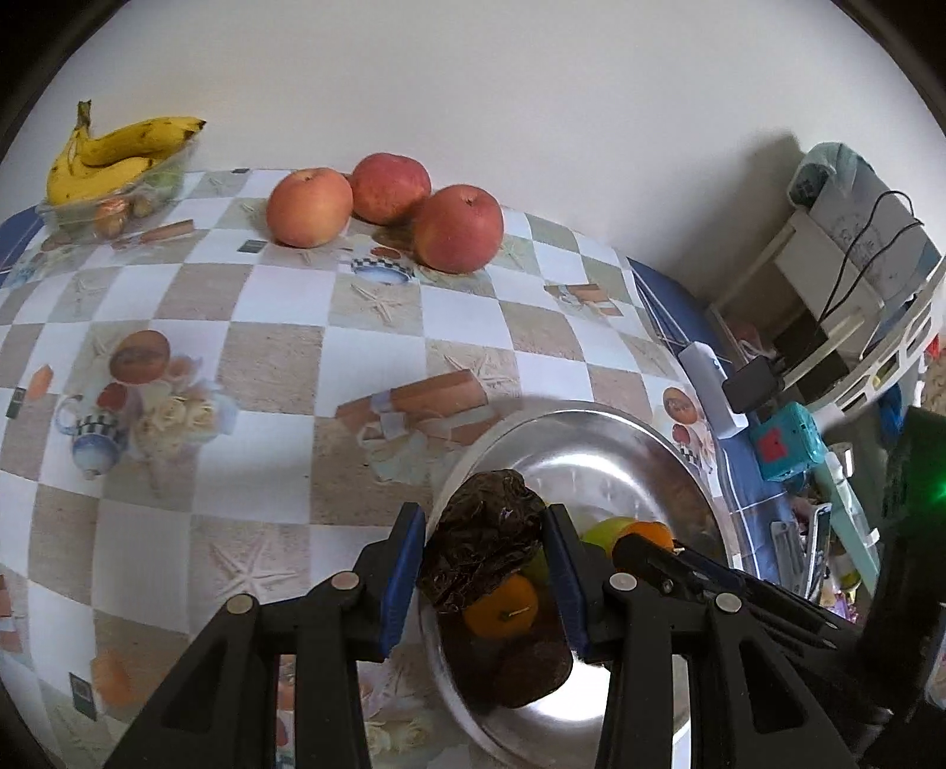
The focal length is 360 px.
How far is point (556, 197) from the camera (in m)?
0.398
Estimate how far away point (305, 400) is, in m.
0.192
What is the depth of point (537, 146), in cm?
33.4
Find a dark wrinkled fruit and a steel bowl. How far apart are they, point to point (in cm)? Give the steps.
Dark wrinkled fruit: pixel (488, 535), depth: about 12.7 cm
Steel bowl: pixel (589, 458), depth: about 24.3 cm
Offset in the image plane: about 7.5 cm
Depth offset = 24.3 - 12.7 = 11.6 cm
Total distance = sqrt(offset in the image plane^2 + depth offset^2) = sqrt(7.5^2 + 11.6^2) = 13.8 cm
